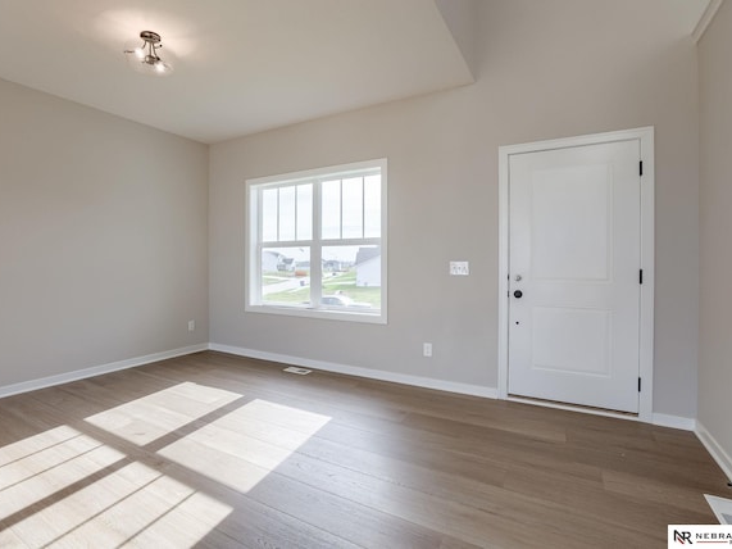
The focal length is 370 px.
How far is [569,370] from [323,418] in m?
1.99

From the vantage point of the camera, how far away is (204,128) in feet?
14.0

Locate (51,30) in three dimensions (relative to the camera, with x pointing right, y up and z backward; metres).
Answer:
(-2.14, 1.66, -2.42)

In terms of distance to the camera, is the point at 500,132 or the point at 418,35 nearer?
the point at 418,35

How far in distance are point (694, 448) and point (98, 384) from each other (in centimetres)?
475

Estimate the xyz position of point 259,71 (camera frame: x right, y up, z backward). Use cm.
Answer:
(-88, 167, -300)

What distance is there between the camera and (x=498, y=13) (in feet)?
10.6

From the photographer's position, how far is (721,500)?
189cm

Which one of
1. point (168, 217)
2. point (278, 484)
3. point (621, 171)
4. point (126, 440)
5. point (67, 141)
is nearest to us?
point (278, 484)

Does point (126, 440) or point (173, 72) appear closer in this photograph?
point (126, 440)

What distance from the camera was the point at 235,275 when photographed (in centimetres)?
469

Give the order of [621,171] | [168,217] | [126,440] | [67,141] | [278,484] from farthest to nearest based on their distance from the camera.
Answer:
[168,217] → [67,141] → [621,171] → [126,440] → [278,484]

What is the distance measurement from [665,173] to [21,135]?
5.23 meters

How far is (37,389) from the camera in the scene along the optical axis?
3234 mm

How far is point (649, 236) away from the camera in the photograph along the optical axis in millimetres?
2772

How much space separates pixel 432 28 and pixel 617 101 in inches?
59.3

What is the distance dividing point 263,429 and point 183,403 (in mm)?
899

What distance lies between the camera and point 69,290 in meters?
3.51

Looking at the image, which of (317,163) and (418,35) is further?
(317,163)

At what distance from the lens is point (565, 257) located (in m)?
3.02

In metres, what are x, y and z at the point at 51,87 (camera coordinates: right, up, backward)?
(-2.84, 1.68, -3.21)

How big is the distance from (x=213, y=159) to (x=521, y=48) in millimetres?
3758

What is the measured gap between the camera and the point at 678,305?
2.71 meters
